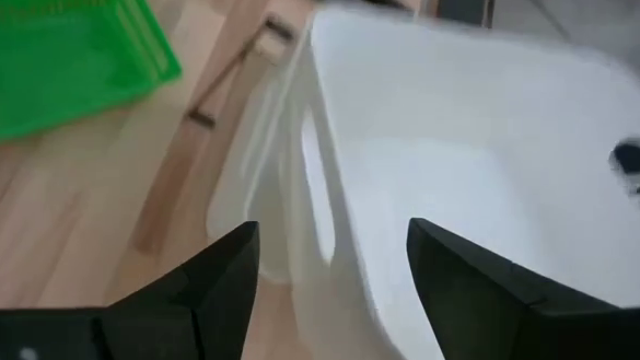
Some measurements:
**Question:** Work out how the tool tip must move in its own frame to touch the green basket at (58, 51).
[1] right by 22.2 cm; down by 4.8 cm; forward by 23.4 cm
[2] right by 22.2 cm; up by 4.8 cm; forward by 23.4 cm
[3] left by 22.2 cm; down by 4.8 cm; forward by 23.4 cm
[4] left by 22.2 cm; up by 4.8 cm; forward by 23.4 cm
**Answer:** [4]

